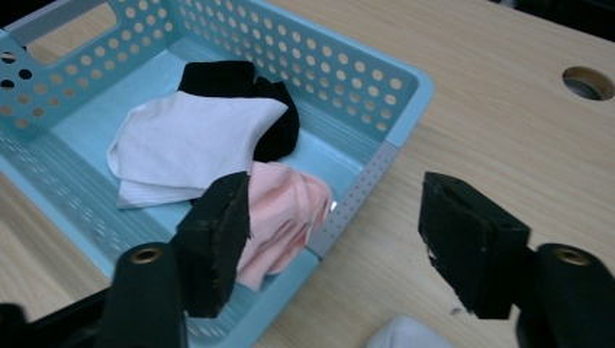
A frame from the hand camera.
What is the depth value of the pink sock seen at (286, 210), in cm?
Roughly 22.5 cm.
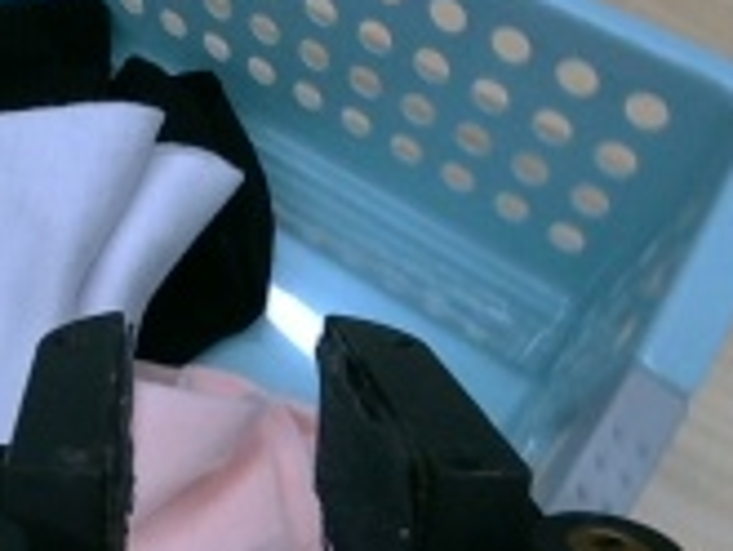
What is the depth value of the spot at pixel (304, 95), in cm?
Roughly 26.0 cm.
